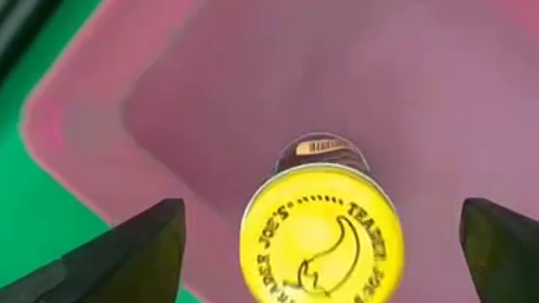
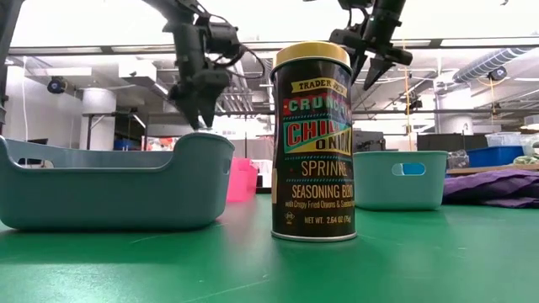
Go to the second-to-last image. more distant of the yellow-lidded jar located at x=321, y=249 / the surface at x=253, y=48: surface at x=253, y=48
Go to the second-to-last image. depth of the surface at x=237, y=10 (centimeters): 24.2
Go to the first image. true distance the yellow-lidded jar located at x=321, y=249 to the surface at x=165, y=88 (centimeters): 14.5
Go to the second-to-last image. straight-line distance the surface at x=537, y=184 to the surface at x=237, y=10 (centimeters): 17.5
